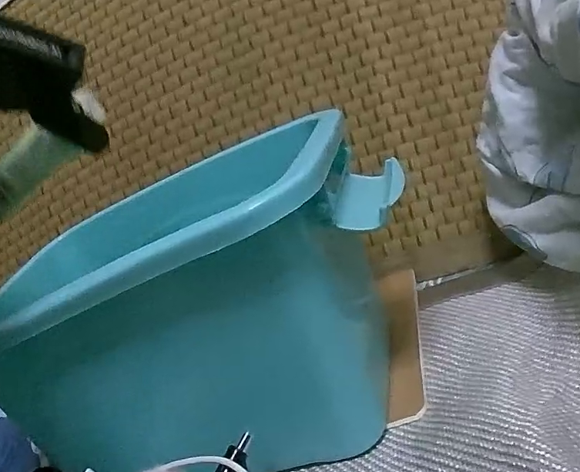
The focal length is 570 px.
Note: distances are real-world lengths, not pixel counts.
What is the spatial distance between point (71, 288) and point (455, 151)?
31.2 cm

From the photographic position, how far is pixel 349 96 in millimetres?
466

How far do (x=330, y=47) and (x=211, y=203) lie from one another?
0.17 m

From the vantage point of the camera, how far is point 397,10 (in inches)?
17.48

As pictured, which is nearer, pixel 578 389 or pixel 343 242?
pixel 578 389

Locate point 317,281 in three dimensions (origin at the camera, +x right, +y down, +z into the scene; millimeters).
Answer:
(13, 21, 261)

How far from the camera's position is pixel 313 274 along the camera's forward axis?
0.26m

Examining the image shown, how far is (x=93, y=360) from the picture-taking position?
28.0 cm

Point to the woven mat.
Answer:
(491, 453)

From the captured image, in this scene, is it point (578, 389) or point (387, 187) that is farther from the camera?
point (387, 187)

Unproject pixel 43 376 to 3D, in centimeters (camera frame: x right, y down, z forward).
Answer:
(-13.8, 6.8, 29.0)

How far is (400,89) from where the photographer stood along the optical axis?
454 mm

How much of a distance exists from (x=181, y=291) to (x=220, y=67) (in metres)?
0.29

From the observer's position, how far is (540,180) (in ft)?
1.06

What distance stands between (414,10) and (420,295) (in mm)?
234

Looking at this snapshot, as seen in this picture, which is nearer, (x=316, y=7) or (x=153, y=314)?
(x=153, y=314)

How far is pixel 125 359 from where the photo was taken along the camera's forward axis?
277 mm

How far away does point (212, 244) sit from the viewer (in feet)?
0.75
